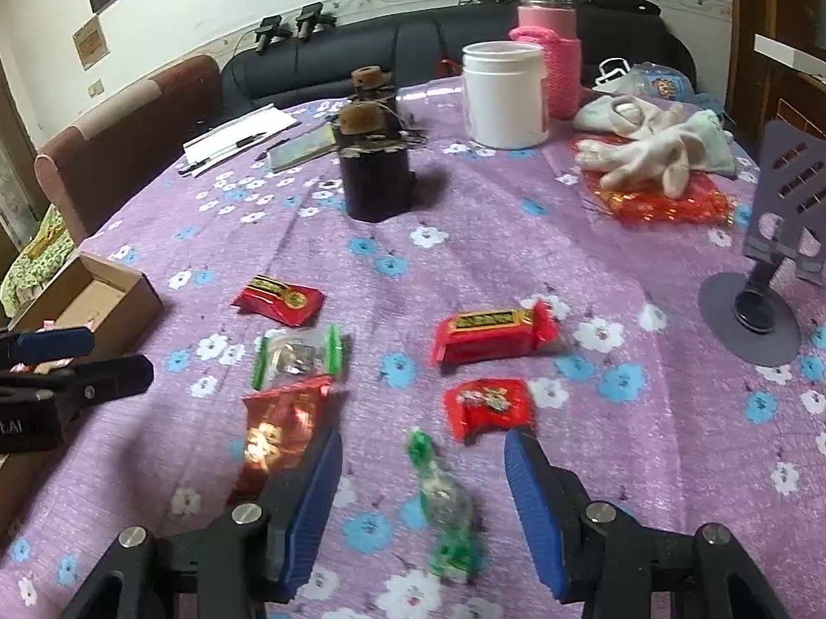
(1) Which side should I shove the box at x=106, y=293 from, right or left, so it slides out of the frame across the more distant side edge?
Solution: left
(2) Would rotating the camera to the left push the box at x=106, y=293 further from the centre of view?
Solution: no
